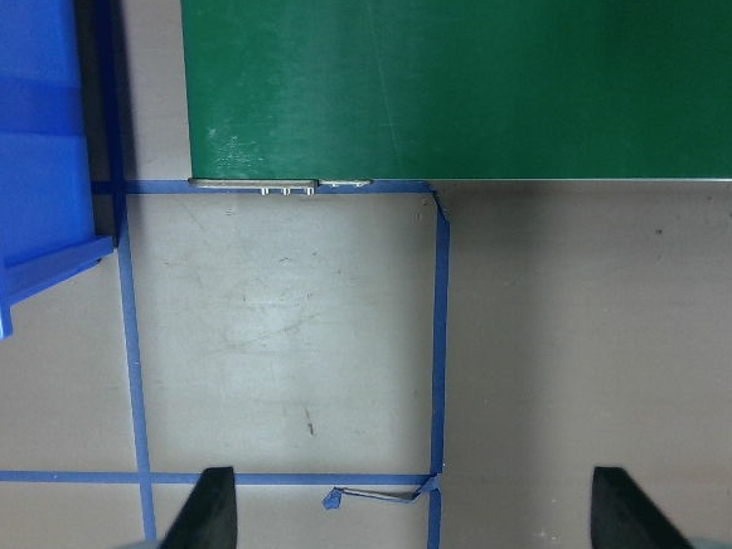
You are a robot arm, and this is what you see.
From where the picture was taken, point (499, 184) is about 42.5 centimeters away.
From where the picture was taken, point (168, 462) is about 48.2 centimeters away.
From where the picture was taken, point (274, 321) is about 45.3 centimeters away.
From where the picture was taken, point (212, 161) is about 35.6 centimeters away.
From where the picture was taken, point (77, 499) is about 49.1 centimeters away.
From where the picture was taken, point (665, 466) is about 47.3 centimeters away.
